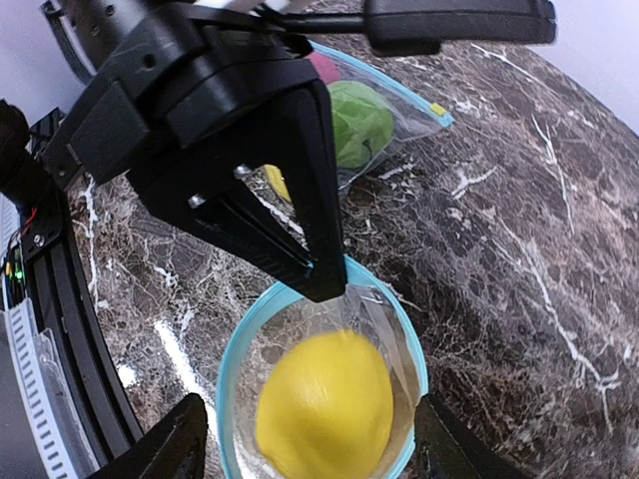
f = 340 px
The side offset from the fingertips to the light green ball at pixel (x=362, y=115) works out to 41mm right.
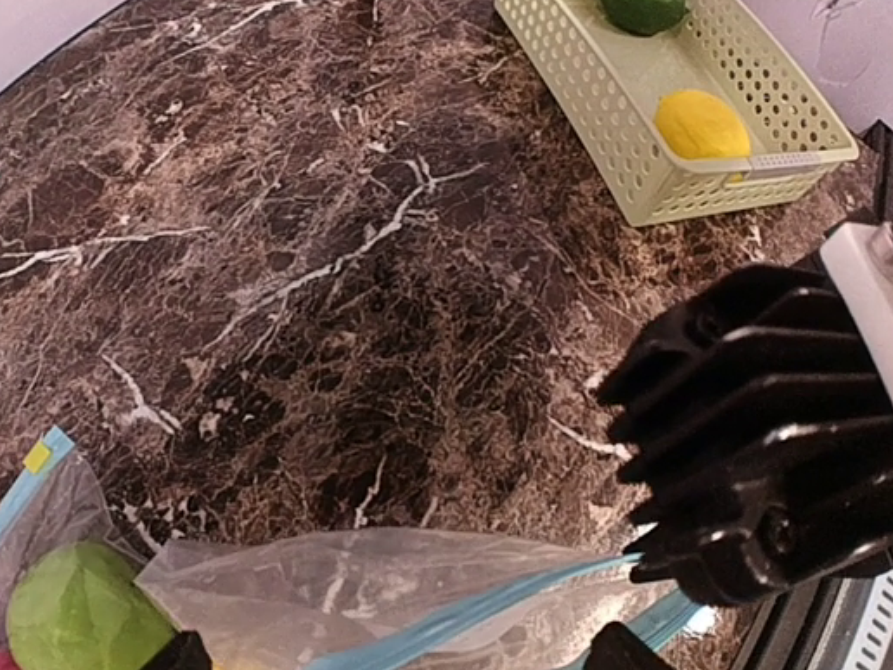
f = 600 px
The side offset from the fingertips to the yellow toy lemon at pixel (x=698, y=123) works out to 219mm right.
